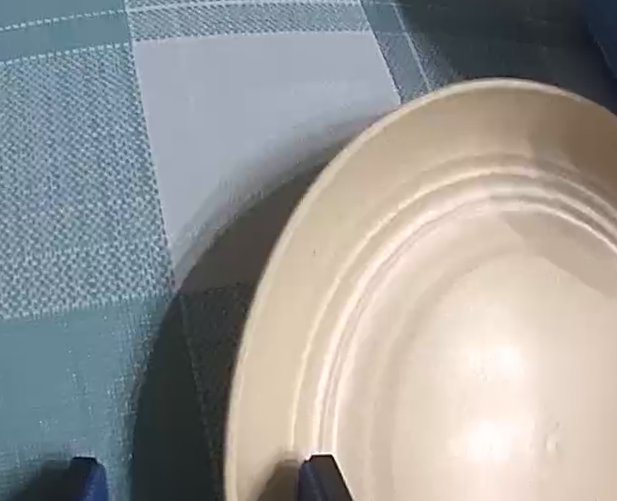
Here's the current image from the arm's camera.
What's the distance from my viewpoint to the surface at (210, 230)?
0.142 m

Say the depth of the surface at (333, 335).
0.130 m

please estimate depth for the surface at (590, 140)
0.164 m

Is it the surface at (565, 279) or the surface at (39, 208) that's farther from the camera?
The surface at (565, 279)

